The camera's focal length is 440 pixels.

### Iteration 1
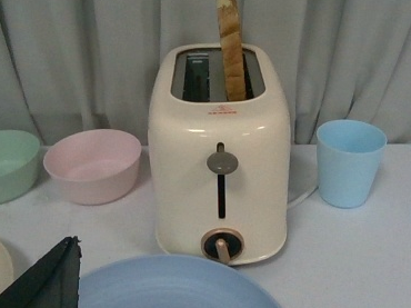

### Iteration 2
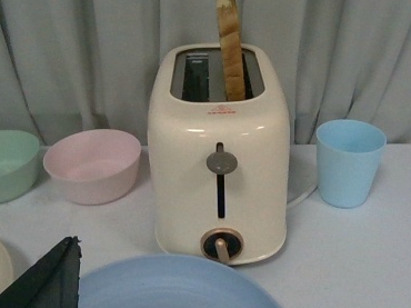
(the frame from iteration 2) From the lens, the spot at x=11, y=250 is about 18.4 in away.
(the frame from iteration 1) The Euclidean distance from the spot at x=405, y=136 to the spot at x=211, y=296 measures 15.1 in.
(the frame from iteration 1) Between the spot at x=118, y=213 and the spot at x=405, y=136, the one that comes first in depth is the spot at x=118, y=213.
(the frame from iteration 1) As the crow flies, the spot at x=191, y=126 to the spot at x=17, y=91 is 12.5 in.
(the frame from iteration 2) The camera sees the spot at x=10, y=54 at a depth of 21.5 in.
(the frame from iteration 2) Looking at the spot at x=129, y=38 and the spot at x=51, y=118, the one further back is the spot at x=51, y=118.
